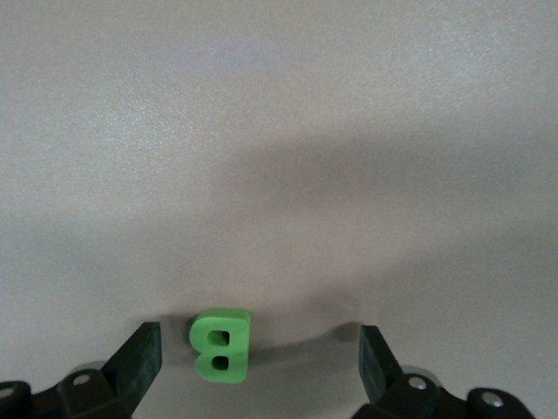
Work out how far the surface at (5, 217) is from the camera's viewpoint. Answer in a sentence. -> It's about 14.4 cm away.
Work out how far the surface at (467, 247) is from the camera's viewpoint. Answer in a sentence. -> It's about 14.3 cm away.
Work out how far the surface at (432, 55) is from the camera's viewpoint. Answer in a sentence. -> It's about 12.9 cm away.
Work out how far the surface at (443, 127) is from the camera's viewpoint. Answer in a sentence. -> It's about 13.4 cm away.
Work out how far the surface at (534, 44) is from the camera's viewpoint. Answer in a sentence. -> It's about 12.8 cm away.
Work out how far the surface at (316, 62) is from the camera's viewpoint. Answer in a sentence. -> It's about 13.0 cm away.
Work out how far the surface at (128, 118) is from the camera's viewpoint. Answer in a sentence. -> The camera is 13.5 cm from the surface at (128, 118).
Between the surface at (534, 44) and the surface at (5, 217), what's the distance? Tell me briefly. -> Best guess: 22.5 cm.
